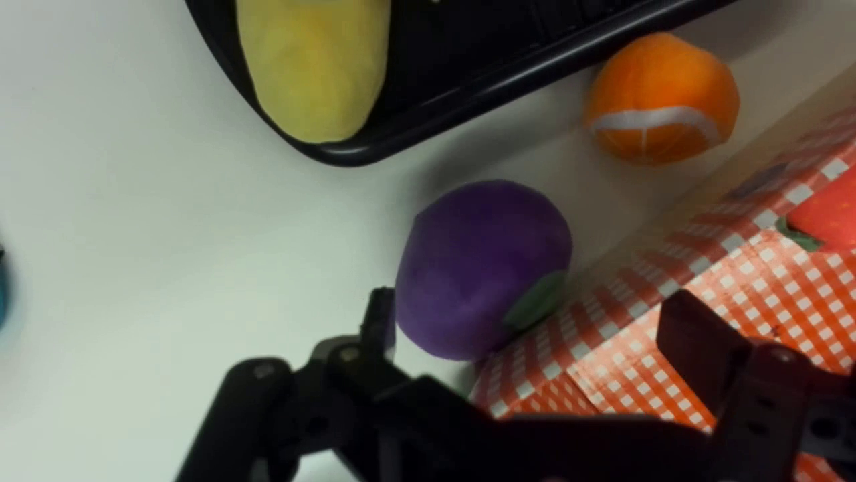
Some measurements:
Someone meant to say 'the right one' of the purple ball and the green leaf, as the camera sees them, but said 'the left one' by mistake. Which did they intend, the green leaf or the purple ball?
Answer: the green leaf
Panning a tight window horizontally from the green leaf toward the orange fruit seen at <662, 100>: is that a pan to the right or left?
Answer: left
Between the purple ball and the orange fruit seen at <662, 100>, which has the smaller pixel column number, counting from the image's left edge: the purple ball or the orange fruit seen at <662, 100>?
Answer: the purple ball
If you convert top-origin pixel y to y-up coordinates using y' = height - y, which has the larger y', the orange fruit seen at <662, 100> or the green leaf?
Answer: the orange fruit
